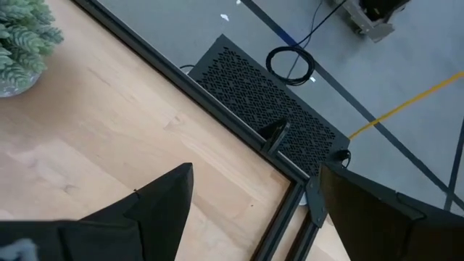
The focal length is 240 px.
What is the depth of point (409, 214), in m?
0.060
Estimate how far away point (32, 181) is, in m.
0.294
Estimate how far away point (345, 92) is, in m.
1.683
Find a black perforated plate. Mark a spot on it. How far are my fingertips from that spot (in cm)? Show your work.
Where the fingertips would meet: pixel (257, 172), depth ≈ 10.9 cm
Black perforated plate: pixel (228, 72), depth ≈ 75.6 cm
Ahead = object depth - fingertip depth = 75.6 - 10.9 = 64.7 cm
Right of the fingertips ≈ -3.1 cm
Down from the fingertips ≈ -20.9 cm
Straight-line distance = √(ahead² + right² + down²) = √(64.7² + (-3.1)² + (-20.9)²) = 68.1 cm
